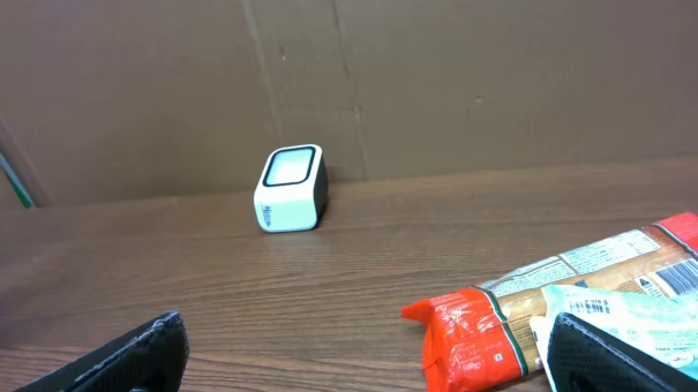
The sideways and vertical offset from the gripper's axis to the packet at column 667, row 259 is 25.0 centimetres to the right and 10.6 centimetres down.
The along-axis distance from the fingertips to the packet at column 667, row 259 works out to 18.8 centimetres.
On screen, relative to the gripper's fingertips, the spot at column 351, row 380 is lower.
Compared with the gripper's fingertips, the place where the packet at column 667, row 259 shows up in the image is higher.
